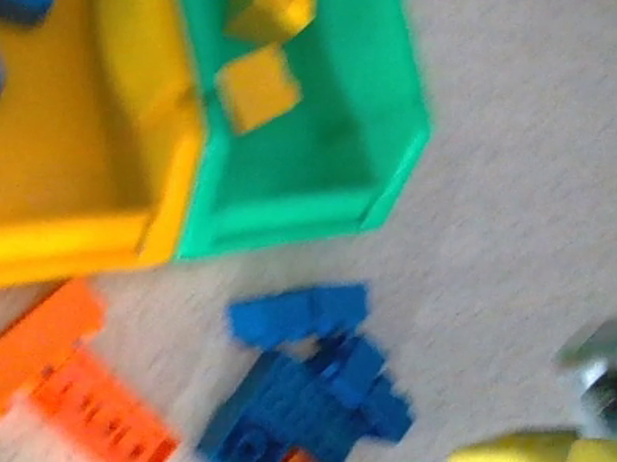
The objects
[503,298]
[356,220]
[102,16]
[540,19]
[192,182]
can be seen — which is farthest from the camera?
[540,19]

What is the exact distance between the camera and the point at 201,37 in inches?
9.20

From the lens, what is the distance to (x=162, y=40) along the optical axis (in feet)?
0.741

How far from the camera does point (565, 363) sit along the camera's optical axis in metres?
0.212

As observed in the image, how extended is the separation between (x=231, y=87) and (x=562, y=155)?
30.4 centimetres

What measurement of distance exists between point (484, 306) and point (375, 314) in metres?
0.092

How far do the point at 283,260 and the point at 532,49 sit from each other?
0.286m

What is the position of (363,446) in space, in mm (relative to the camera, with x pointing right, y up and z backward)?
(30, -119, -342)

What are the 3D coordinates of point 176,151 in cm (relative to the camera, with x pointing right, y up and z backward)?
(-4.9, 3.0, -22.6)

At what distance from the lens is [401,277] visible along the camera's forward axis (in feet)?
1.239

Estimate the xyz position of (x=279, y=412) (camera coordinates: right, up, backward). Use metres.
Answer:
(-0.014, -0.087, -0.293)

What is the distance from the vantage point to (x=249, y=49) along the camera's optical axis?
33.7 centimetres

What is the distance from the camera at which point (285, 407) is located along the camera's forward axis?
0.296m

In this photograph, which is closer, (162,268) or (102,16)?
(102,16)

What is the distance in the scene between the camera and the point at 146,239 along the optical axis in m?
0.246

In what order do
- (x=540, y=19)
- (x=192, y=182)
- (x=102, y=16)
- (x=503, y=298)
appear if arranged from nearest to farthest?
1. (x=192, y=182)
2. (x=102, y=16)
3. (x=503, y=298)
4. (x=540, y=19)

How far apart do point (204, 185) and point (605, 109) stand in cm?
41.4

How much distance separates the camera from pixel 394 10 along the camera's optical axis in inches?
11.76

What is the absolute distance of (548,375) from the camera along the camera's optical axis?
439 millimetres

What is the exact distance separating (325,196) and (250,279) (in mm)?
60

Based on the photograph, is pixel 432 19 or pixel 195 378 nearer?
pixel 195 378

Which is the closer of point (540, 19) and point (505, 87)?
point (505, 87)

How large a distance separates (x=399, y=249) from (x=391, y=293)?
2.8cm
